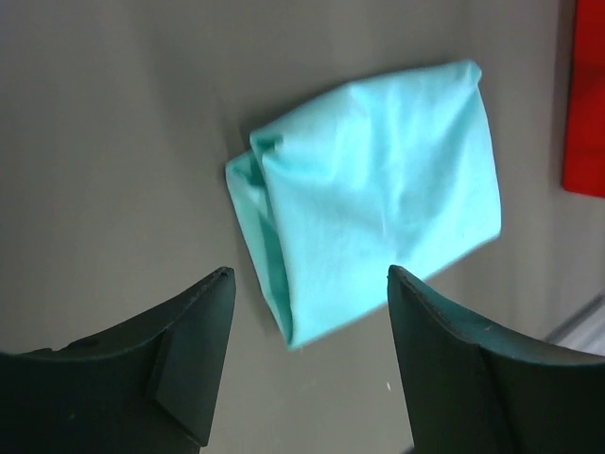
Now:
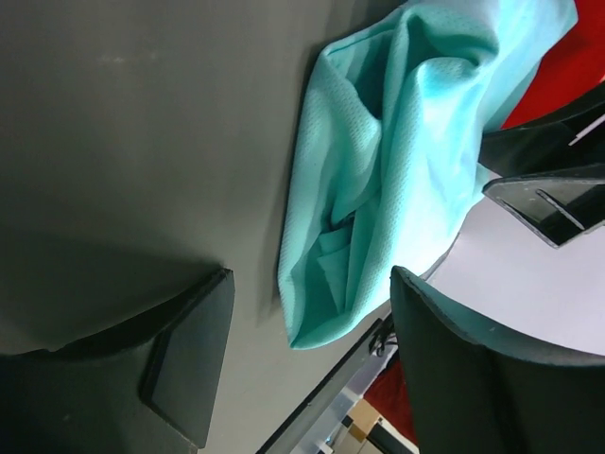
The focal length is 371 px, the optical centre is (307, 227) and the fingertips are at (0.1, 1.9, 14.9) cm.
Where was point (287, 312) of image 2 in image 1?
[277, 321]
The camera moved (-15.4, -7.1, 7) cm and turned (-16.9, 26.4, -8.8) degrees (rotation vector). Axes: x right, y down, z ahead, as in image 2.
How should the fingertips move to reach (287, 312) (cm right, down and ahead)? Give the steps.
In image 1: (277, 321)
Lens distortion: small
Without the rotation = (277, 321) rotated by (16.9, -26.4, 8.8) degrees = (79, 193)
Parallax in x = 79 - 287 = -208 px
Pixels from centre = 79 - 307 = -228 px
Depth = (focal length * move right - pixels from centre * move ahead) / parallax = (371 * (-15.4) - (-228) * 7) / (-208) = (-5713.4 - (-1596)) / (-208) = -4117.4 / (-208) = 19.8 cm
Right of the camera = (x - centre x) * depth / focal length = (287 - 307) * 19.8 / 371 = -1.1 cm
Down from the camera = (y - centre y) * depth / focal length = (312 - 227) * 19.8 / 371 = 4.5 cm
Offset = (right, down, depth) - fingertips = (-1.1, 4.5, 19.8) - (0.1, 1.9, 14.9) = (-1.2, 2.6, 4.9) cm
If I closed now, would that point be between the fingertips? no
